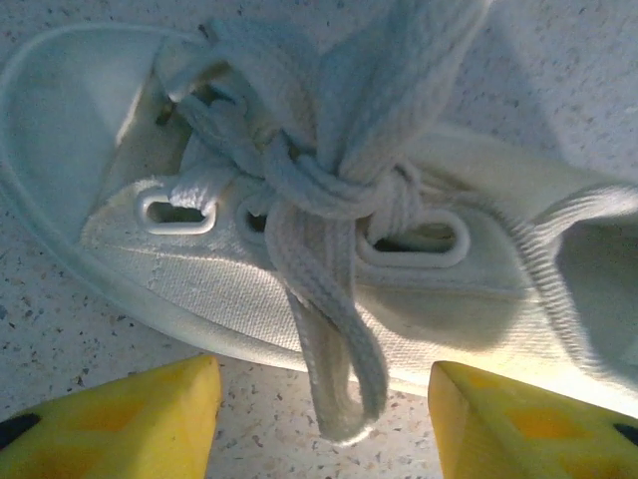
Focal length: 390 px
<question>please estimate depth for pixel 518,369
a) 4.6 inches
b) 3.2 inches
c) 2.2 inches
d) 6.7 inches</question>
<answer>b</answer>
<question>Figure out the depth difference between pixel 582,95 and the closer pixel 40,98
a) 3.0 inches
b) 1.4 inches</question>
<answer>a</answer>
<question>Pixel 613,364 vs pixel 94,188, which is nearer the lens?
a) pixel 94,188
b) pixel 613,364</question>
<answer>b</answer>
